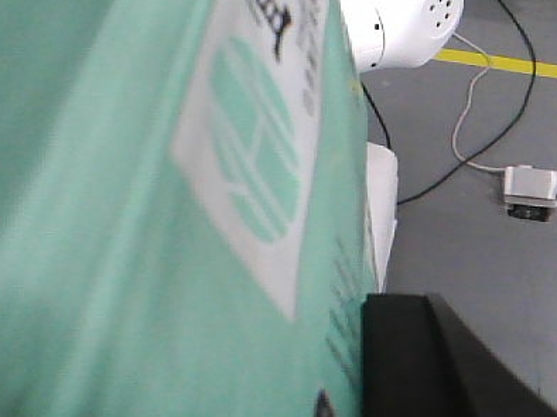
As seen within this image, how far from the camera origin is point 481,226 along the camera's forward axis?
1.540m

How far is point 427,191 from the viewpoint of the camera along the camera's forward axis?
1.609 meters

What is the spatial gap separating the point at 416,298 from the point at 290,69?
45 mm

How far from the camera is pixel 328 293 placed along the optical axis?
0.100m

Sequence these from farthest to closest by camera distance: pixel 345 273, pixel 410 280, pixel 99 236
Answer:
pixel 410 280 > pixel 345 273 > pixel 99 236

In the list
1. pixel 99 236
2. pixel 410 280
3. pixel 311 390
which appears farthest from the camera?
pixel 410 280

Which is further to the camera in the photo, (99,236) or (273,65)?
(273,65)

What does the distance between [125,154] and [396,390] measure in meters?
0.051

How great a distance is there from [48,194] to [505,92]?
6.146ft

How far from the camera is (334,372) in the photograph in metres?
0.092

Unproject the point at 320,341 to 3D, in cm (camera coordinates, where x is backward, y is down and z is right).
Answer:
(-9.2, 1.7, 0.5)

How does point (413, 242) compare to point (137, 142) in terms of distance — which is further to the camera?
point (413, 242)

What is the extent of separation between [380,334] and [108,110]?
0.057 metres

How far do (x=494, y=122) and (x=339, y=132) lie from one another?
5.601ft

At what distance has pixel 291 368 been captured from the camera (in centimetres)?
8.3

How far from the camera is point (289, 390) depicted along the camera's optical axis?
8.1cm

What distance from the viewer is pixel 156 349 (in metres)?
0.067

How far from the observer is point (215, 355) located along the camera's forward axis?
7.2 cm

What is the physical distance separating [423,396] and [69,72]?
0.199 feet

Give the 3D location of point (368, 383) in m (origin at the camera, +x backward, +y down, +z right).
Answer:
(-0.098, 0.024, 0.013)

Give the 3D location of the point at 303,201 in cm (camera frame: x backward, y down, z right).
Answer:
(-9.8, -0.1, 0.3)

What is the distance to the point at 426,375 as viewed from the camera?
98mm
